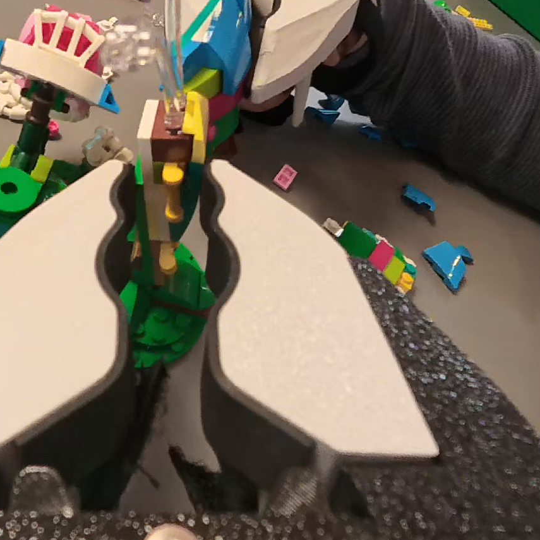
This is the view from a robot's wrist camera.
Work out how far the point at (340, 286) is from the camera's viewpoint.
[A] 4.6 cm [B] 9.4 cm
B

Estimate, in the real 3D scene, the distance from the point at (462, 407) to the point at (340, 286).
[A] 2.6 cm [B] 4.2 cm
A

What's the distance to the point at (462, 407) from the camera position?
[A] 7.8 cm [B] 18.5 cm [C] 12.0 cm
A

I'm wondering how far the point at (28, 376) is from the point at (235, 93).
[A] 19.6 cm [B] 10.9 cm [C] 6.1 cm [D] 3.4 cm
B

